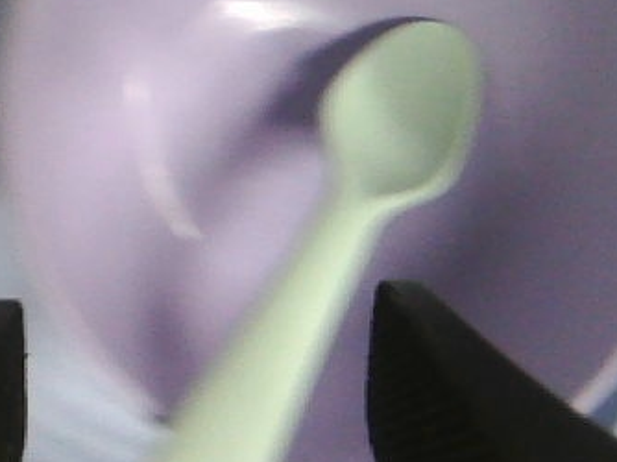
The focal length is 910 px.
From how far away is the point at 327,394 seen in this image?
8.02 inches

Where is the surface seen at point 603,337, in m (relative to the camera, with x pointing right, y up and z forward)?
(0.057, -0.020, 0.192)

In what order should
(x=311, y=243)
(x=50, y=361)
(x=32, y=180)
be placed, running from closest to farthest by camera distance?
(x=32, y=180) < (x=311, y=243) < (x=50, y=361)

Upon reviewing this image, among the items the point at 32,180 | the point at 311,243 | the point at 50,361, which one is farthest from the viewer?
the point at 50,361

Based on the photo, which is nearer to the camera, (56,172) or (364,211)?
(56,172)

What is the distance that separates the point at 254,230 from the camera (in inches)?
9.05

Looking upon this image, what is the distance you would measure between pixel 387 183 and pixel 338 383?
4.6cm

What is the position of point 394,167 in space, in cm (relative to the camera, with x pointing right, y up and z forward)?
(2.0, 1.5, 21.7)

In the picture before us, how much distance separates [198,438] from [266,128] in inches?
3.38

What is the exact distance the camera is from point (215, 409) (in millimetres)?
174

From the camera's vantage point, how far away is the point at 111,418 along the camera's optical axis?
0.223 m

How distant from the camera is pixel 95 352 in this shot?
0.177 meters

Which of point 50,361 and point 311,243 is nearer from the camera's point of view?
point 311,243

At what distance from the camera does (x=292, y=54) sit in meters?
0.227

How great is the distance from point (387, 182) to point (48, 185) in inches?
3.13

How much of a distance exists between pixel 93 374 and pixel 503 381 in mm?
146

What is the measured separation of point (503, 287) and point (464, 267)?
0.012 meters

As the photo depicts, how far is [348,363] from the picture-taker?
21.5 cm

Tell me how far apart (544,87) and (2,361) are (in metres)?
0.153

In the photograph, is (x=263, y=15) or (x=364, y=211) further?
(x=263, y=15)

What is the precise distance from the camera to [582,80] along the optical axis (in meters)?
0.206

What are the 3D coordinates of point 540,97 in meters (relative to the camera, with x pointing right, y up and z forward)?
(0.054, 0.032, 0.219)

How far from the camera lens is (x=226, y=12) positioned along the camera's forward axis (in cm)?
22.3
